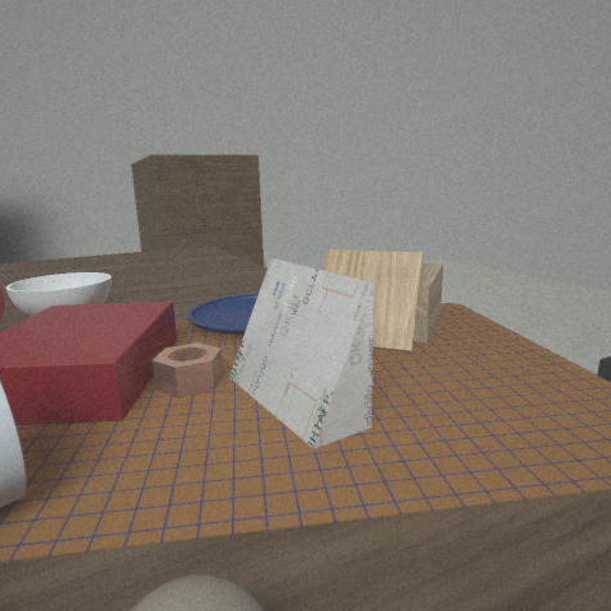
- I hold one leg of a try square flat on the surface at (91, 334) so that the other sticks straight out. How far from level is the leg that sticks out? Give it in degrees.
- 90 degrees.
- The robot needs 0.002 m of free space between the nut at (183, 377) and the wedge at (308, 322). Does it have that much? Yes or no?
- Yes.
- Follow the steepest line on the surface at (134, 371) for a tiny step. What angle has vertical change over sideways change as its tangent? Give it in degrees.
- 90 degrees.
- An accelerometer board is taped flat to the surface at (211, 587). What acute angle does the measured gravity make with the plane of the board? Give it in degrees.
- 64 degrees.
